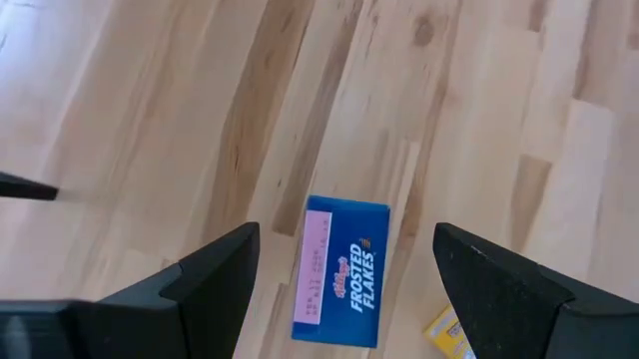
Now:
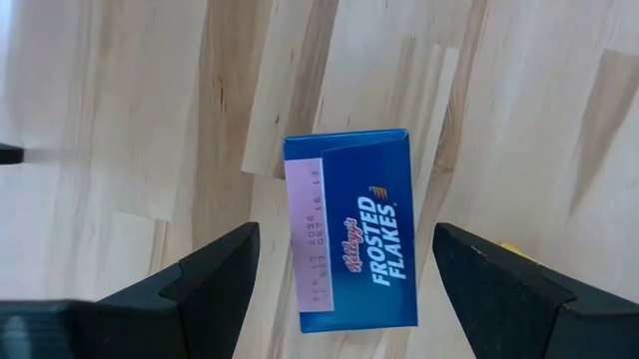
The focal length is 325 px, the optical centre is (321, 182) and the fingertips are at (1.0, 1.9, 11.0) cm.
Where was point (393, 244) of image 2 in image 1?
[369, 282]
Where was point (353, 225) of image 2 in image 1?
[344, 262]
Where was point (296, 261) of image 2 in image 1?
[299, 282]
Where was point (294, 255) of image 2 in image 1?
[297, 279]
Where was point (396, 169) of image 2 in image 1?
[379, 229]
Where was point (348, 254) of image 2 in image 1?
[337, 283]
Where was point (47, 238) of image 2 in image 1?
[57, 270]
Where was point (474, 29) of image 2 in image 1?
[431, 130]
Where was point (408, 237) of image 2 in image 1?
[379, 279]
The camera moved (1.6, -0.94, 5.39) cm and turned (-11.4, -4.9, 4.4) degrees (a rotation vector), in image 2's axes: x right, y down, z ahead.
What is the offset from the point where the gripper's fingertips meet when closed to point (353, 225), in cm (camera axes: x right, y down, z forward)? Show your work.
Same point in image 1: (344, 262)
Lens distortion: small
Corrected for the turn = (344, 262) rotated by (11.4, 4.9, -4.4) degrees = (375, 193)
Disparity in y = 193 - 225 = -32 px
Pixels from centre = 193 - 182 = 11 px
Depth = (focal length * move down - pixels from centre * move ahead) / disparity = (325 * (-0.94) - 11 * 5.39) / (-32) = (-305.5 - 59.29) / (-32) = -364.79 / (-32) = 11.4 cm
Right of the camera = (x - centre x) * depth / focal length = (353 - 321) * 11.4 / 325 = 1.1 cm
Down from the camera = (y - centre y) * depth / focal length = (225 - 182) * 11.4 / 325 = 1.5 cm
Offset = (right, down, depth) - fingertips = (1.1, 1.5, 11.4) - (1.0, 1.9, 11.0) = (0.1, -0.4, 0.4) cm
Between the fingers? maybe
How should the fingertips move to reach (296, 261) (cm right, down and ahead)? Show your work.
Same point in image 1: (299, 282)
Lens distortion: small
Corrected for the turn = (299, 282) rotated by (11.4, 4.9, -4.4) degrees = (332, 215)
Disparity in y = 215 - 261 = -46 px
Pixels from centre = 215 - 182 = 33 px
Depth = (focal length * move down - pixels from centre * move ahead) / disparity = (325 * (-0.94) - 33 * 5.39) / (-46) = (-305.5 - 177.87) / (-46) = -483.37 / (-46) = 10.5 cm
Right of the camera = (x - centre x) * depth / focal length = (296 - 321) * 10.5 / 325 = -0.8 cm
Down from the camera = (y - centre y) * depth / focal length = (261 - 182) * 10.5 / 325 = 2.6 cm
Offset = (right, down, depth) - fingertips = (-0.8, 2.6, 10.5) - (1.0, 1.9, 11.0) = (-1.8, 0.7, -0.5) cm
Between the fingers? yes
